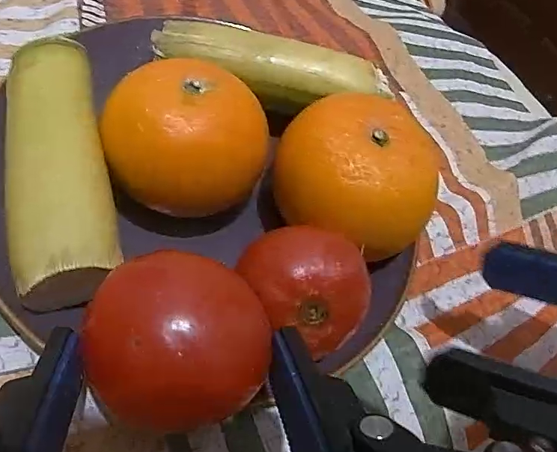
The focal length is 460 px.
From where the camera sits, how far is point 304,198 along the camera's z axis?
0.528 feet

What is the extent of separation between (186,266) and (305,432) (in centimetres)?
4.8

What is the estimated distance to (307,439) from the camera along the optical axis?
8.3 centimetres

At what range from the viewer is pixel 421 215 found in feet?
0.554

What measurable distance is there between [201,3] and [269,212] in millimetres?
158

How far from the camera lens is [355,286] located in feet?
0.467

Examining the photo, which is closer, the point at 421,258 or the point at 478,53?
the point at 421,258

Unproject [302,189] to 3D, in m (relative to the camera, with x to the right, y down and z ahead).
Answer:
(0.009, -0.013, 0.160)

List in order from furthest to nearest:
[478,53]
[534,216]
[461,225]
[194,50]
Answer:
[478,53], [534,216], [461,225], [194,50]

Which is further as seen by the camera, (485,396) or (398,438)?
(485,396)

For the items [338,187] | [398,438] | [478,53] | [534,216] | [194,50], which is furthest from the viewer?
[478,53]

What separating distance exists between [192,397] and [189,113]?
94 mm

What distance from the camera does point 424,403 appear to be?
0.534 ft

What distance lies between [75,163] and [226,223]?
0.222 feet

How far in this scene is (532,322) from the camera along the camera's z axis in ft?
0.674

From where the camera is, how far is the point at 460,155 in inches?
9.98

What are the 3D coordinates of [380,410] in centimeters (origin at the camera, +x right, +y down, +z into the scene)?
(4.0, 6.6, 15.7)

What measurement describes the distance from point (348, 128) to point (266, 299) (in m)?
0.068

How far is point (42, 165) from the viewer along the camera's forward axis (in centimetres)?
13.1

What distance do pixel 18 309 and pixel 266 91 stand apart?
0.133 m

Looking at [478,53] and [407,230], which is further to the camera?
[478,53]

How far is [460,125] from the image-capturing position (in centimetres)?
27.3

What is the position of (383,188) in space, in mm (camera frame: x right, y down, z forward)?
(37, -13, 157)
